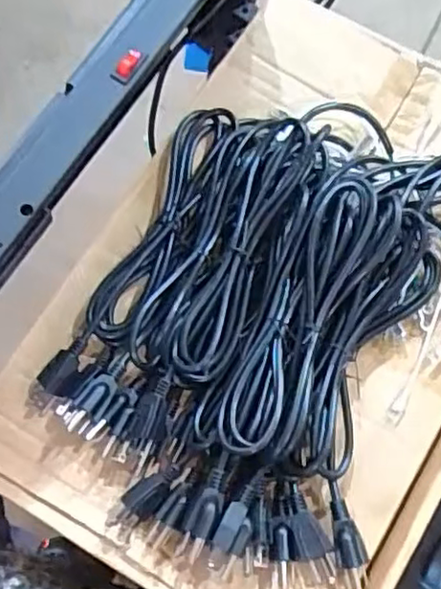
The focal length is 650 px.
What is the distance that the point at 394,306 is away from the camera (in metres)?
0.561

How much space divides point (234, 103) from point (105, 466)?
0.365m

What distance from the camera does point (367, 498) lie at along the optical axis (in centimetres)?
51.2

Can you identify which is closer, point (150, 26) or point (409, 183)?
point (150, 26)

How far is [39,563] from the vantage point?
574 millimetres

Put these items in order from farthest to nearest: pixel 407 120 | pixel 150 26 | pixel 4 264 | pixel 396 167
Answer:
pixel 407 120 > pixel 396 167 > pixel 150 26 > pixel 4 264

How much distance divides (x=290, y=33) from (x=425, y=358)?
0.348m

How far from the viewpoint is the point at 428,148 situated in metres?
0.627

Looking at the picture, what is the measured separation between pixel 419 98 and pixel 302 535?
1.374 feet

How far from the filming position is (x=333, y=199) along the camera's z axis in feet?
1.767

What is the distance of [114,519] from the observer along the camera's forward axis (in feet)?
1.672

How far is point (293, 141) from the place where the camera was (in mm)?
588

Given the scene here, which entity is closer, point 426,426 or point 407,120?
point 426,426

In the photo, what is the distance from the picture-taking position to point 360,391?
21.52 inches

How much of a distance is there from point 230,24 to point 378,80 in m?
0.161

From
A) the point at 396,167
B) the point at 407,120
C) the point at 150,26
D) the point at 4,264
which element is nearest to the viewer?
the point at 4,264

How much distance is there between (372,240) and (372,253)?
1.0 centimetres

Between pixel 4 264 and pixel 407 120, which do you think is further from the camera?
pixel 407 120

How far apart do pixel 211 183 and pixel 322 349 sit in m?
0.186

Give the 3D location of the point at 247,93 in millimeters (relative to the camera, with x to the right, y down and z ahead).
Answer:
(25, -193, 648)

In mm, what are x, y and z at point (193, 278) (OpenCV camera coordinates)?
(-23, -13, 559)

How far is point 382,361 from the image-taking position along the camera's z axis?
560 millimetres

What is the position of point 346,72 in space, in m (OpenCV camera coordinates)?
(0.125, -0.219, 0.669)
